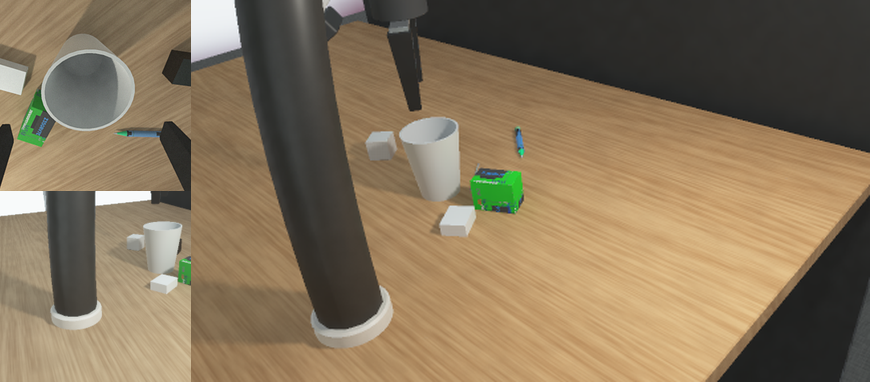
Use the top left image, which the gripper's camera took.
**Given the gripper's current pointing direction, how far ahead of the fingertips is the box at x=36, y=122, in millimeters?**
112 mm

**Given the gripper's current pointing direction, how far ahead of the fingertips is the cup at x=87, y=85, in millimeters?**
134 mm

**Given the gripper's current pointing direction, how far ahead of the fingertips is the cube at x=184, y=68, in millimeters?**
128 mm

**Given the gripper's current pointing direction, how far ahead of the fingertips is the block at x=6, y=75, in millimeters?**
144 mm

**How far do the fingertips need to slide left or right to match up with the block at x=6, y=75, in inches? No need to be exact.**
4 in to the left

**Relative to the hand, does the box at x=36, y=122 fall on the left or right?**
left

